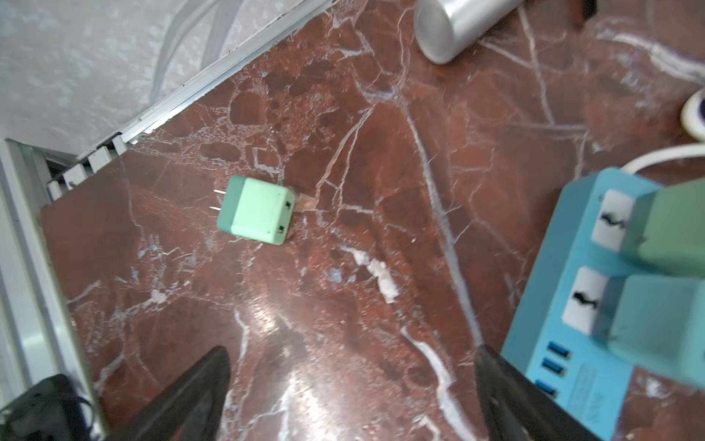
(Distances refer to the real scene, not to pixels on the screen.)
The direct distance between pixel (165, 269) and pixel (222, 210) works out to 80 mm.
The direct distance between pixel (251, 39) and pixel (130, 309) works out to 293 mm.
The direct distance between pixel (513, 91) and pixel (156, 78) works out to 363 mm.
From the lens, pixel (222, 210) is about 183 mm away.
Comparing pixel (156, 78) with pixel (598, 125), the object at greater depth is pixel (156, 78).
